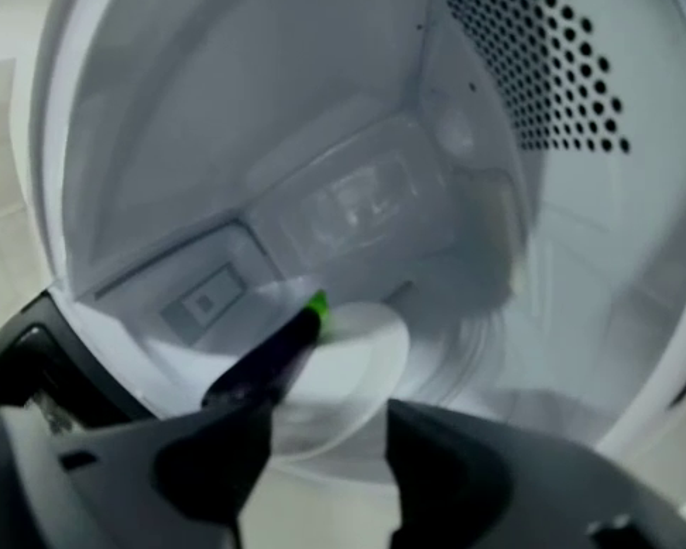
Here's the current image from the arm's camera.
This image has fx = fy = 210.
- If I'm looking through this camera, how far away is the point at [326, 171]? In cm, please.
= 24.3
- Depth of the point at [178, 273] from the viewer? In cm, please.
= 19.9
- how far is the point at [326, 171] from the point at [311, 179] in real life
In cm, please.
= 2.2
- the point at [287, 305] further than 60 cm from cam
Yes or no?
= no
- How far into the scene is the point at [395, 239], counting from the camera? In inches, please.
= 10.6
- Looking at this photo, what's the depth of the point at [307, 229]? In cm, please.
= 29.0
